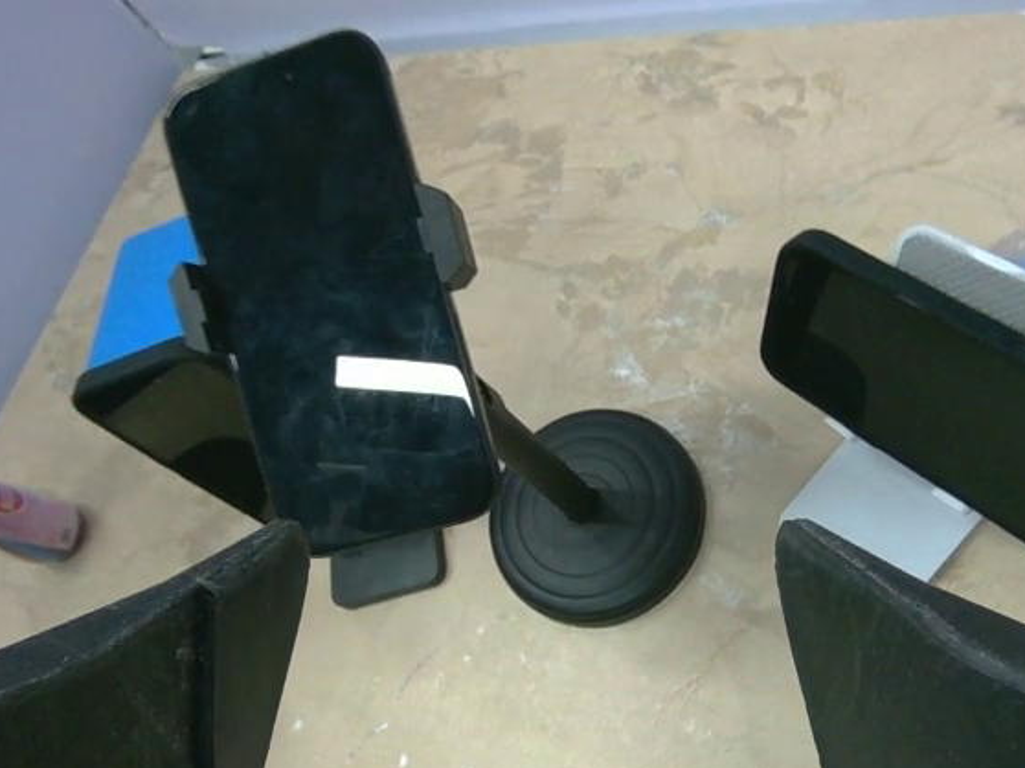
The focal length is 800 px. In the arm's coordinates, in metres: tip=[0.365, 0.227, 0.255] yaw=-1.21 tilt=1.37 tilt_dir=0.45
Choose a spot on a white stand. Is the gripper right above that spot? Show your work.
White stand: pixel (869, 508)
Spot straight below the gripper: (767, 707)
Error right in the picture ~ 0.056 m
Error up in the picture ~ 0.081 m
Picture right, in the arm's axes = (cos(yaw), sin(yaw)) = (cos(-1.21), sin(-1.21)) = (0.353, -0.936)
Picture up, in the arm's axes = (-sin(yaw), cos(yaw)) = (0.936, 0.353)
Move = error right * picture right + error up * picture up = 0.056 * (0.353, -0.936) + 0.081 * (0.936, 0.353) = (0.096, -0.024) m
Target = tip + move = (0.365, 0.227) + (0.096, -0.024) = (0.461, 0.203) m
Distance to move = sqrt(0.096**2 + (-0.024)**2) = 0.099 m
Lined up (within 0.02 m)? 0.099 >= 0.02, so no
